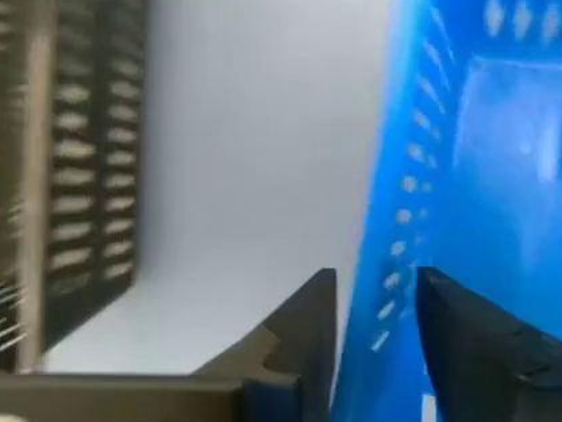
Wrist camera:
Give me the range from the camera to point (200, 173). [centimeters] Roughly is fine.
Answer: ~16 cm
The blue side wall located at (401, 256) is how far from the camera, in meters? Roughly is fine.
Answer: ~0.10 m
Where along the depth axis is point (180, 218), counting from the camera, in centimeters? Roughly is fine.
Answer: ~17 cm
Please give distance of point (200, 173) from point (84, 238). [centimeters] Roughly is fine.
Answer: ~4 cm
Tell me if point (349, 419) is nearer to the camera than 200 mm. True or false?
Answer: true
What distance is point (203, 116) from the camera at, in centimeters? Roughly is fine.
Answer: ~16 cm
